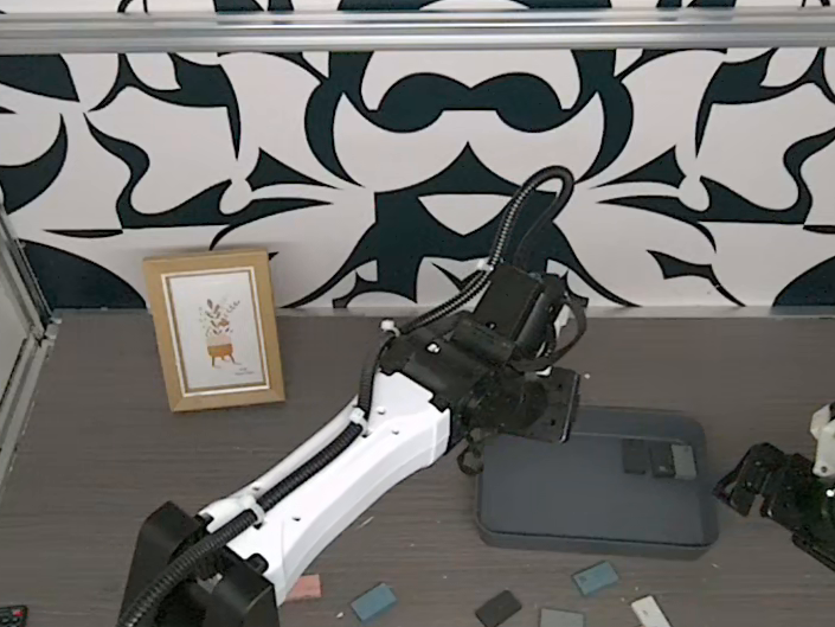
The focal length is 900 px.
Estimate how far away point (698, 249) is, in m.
1.197
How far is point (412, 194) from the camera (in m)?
1.125
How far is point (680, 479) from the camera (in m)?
1.059
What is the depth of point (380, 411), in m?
0.601
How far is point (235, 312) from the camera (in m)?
1.075
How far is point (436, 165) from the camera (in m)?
1.093
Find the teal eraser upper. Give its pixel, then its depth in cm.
(591, 577), 97.6 cm
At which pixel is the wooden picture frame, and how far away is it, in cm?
(218, 332), 108.0 cm
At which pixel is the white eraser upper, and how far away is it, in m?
(650, 615), 0.949 m
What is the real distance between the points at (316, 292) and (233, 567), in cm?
75.8
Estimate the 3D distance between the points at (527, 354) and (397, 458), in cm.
16.6
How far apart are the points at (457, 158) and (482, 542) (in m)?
0.461
